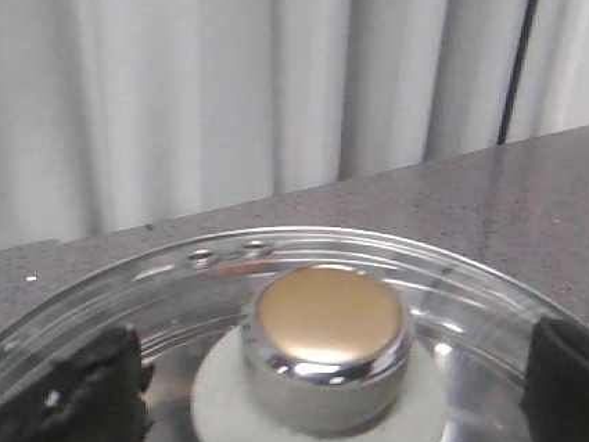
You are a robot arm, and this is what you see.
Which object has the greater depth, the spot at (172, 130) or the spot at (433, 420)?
Probably the spot at (172, 130).
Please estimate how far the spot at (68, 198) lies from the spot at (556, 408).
I'd say 529 millimeters.
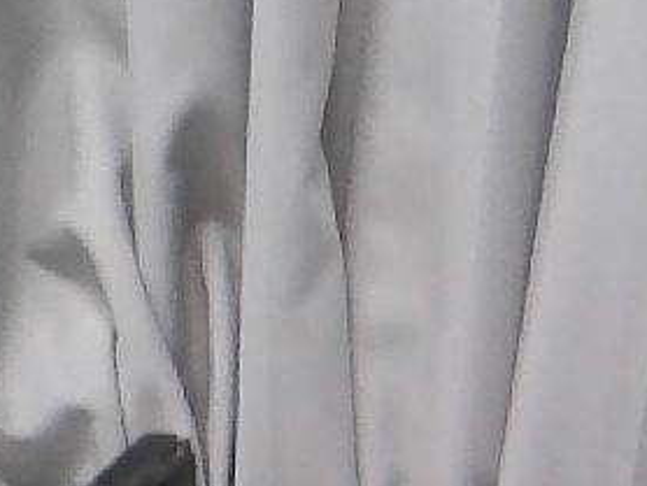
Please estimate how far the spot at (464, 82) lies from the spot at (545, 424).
I'd say 210 millimeters.
